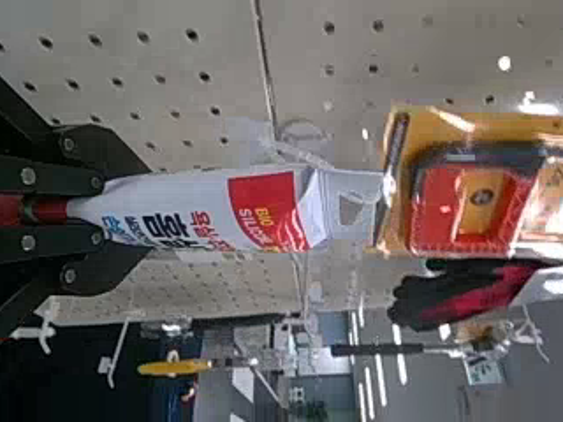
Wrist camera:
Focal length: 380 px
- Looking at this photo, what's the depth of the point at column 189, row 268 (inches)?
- Roughly 19.0 in.
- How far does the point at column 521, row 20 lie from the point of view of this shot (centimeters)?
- The camera is 21.5 cm from the point at column 521, row 20.
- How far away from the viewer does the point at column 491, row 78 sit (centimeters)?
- About 24.8 cm from the camera.
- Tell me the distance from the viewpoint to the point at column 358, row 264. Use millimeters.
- 480 mm.
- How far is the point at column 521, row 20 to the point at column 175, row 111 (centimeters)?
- 23.3 cm or so.
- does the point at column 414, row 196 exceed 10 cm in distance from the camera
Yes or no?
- Yes
